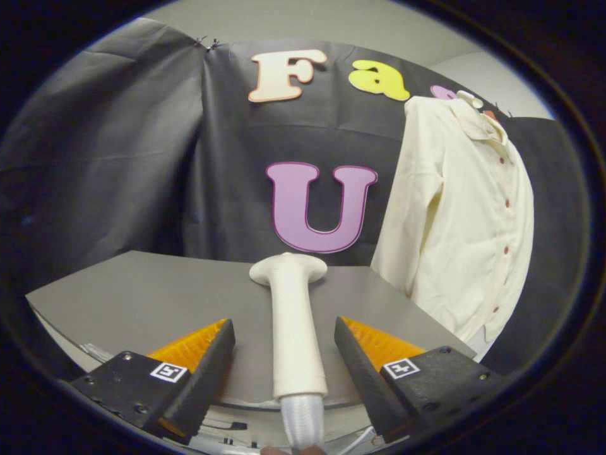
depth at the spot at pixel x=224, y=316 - 18.6 cm
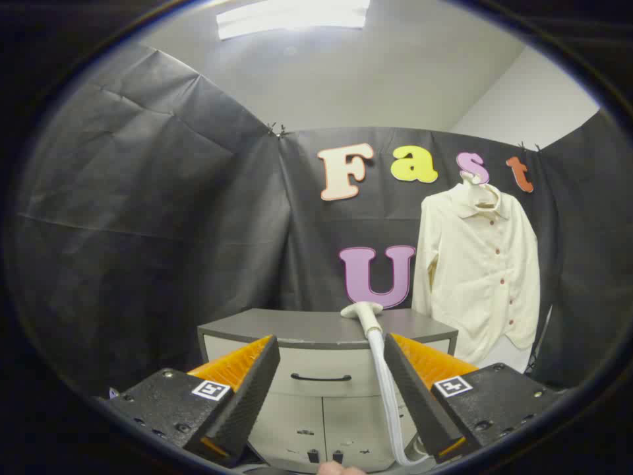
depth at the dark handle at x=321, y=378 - 32.3 cm
